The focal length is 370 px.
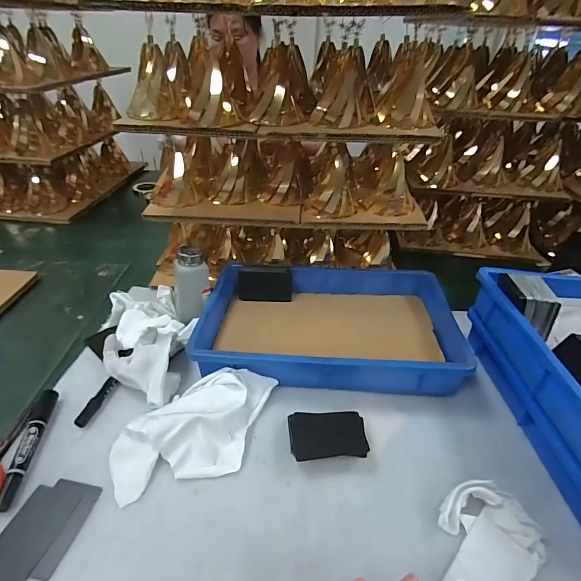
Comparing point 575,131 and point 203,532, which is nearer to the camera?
point 203,532

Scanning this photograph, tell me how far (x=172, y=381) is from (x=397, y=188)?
469 mm

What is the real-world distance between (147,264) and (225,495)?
511 millimetres

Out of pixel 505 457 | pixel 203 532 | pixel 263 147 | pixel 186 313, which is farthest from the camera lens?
pixel 263 147

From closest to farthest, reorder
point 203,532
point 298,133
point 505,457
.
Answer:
1. point 203,532
2. point 505,457
3. point 298,133

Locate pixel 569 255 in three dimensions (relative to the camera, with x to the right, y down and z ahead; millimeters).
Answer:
(540, -68, 721)

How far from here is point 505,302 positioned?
19.09 inches

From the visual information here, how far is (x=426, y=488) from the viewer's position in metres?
0.413

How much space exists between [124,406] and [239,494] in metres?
0.199

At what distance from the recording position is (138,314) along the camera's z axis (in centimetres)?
58.3

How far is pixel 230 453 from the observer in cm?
43.4

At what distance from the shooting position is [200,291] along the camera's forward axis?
1.946 feet

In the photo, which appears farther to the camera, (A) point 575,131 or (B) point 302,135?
(A) point 575,131

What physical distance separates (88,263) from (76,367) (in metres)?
0.298

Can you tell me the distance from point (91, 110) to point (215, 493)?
1092mm

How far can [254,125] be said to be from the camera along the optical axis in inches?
21.34

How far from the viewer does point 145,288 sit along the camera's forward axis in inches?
27.84

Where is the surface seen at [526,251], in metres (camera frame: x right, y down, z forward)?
(0.528, -0.087, 0.835)

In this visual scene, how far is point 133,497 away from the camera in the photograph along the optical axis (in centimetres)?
39.3

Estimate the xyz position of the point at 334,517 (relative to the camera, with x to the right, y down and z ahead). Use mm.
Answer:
(46, 236, 387)

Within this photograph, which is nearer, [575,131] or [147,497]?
[147,497]

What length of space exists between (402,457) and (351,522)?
0.328 ft

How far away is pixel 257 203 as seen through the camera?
66.5cm
